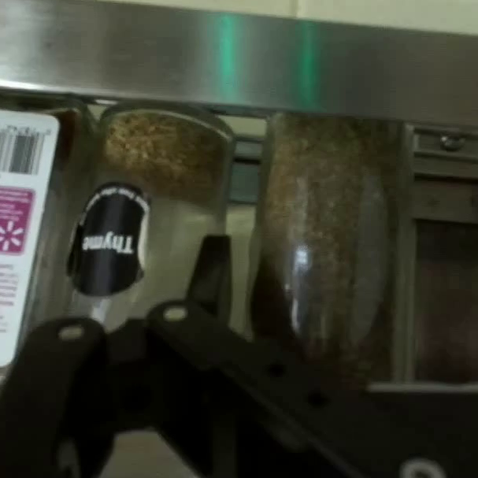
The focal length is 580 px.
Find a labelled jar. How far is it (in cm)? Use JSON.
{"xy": [156, 207], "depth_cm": 16.1}
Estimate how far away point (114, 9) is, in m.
0.139
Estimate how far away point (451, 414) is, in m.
0.090
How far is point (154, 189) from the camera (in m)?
0.162
